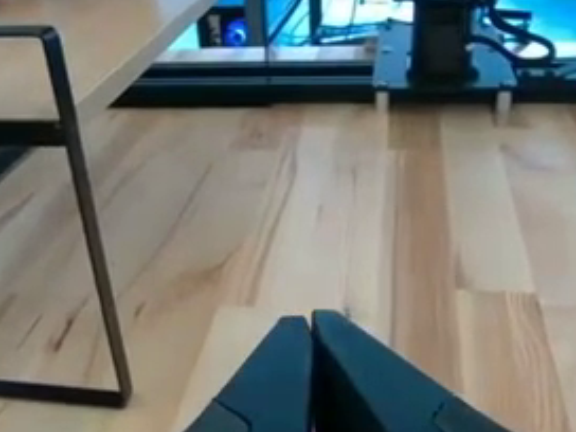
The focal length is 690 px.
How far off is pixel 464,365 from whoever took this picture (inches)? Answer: 13.8 inches
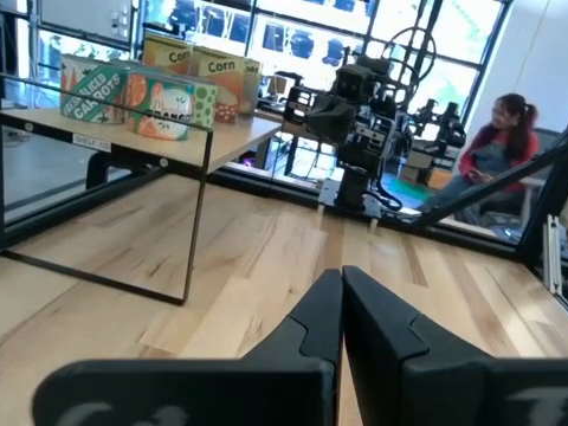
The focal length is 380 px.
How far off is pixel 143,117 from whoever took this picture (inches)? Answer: 15.6 inches
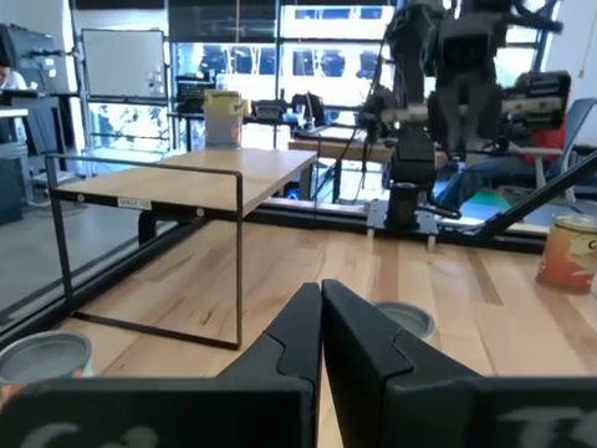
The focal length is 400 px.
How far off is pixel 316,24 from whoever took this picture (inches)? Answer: 144.3 inches
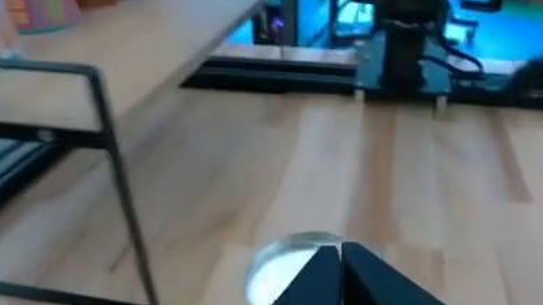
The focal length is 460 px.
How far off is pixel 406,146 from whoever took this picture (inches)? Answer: 20.6 inches
